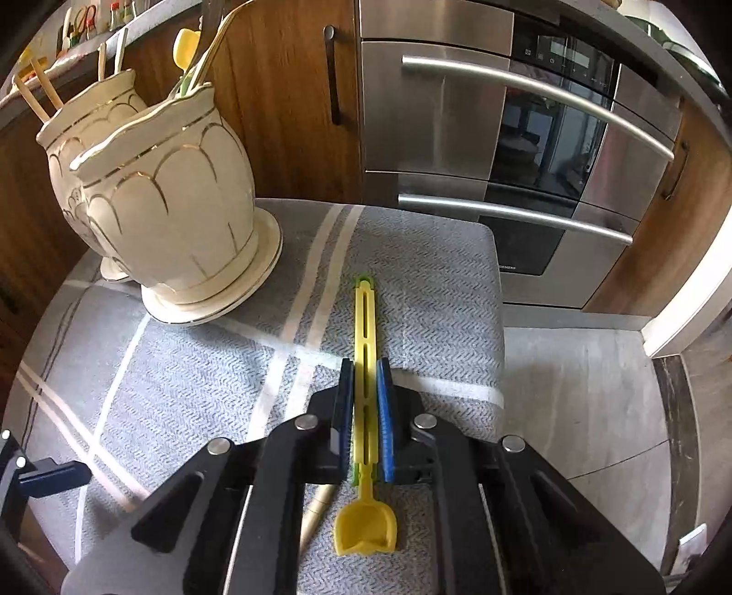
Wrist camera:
Along the camera's viewing axis, the grey plaid cloth located at <192, 380> is 5.0 inches out.
Straight-line distance, the grey plaid cloth located at <192, 380> to the yellow plastic spoon located at <365, 366>: 3.7 inches.
The yellow plastic spoon located at <365, 366> sits 5.0 inches from the camera.
The spot at pixel <251, 183> sits 4.9 inches from the camera.
distance from the spot at pixel <314, 244> to the spot at pixel <509, 166> is roughly 14.4 inches
The spot at pixel <245, 332> appears at a camera distance of 5.7 inches.
The z-distance from the camera to the spot at pixel <314, 244> is 7.0 inches.
Comparing the spot at pixel <265, 415> and the spot at pixel <559, 139>, the more distant object is the spot at pixel <559, 139>.
